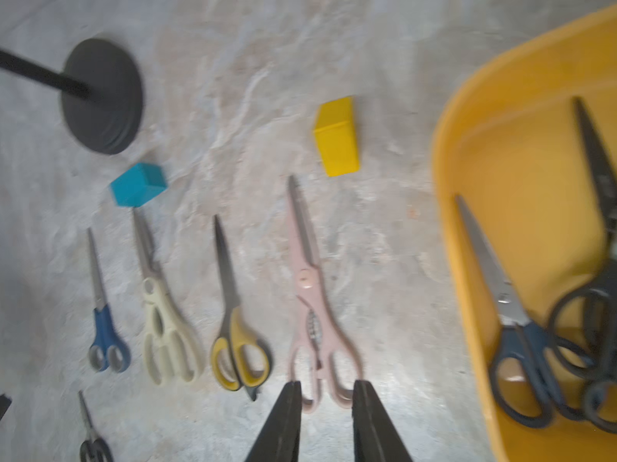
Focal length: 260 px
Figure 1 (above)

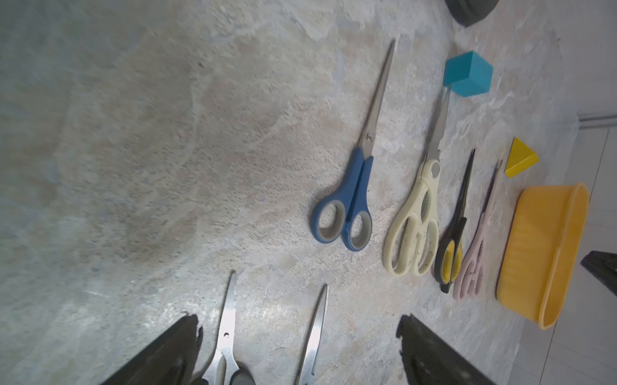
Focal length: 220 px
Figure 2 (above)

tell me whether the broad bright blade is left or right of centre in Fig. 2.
Right
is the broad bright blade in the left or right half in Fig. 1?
Right
